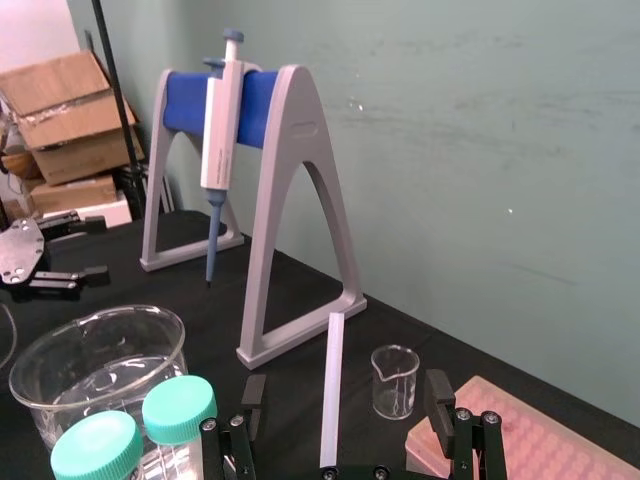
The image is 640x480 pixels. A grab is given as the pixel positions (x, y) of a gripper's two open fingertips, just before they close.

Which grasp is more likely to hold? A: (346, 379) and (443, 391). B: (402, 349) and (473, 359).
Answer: A

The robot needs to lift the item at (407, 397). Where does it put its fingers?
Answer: [[358, 383], [429, 391]]

